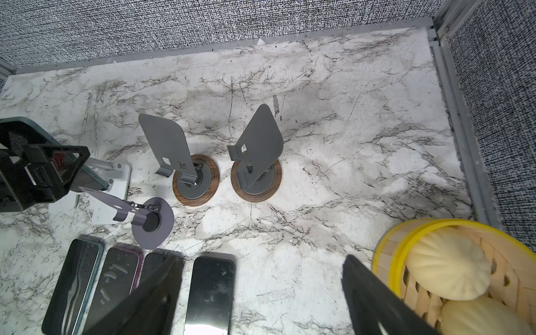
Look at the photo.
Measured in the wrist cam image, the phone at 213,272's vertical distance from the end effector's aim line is 199 mm down.
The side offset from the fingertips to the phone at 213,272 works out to 80 mm to the left.
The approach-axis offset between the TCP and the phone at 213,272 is 135 mm.
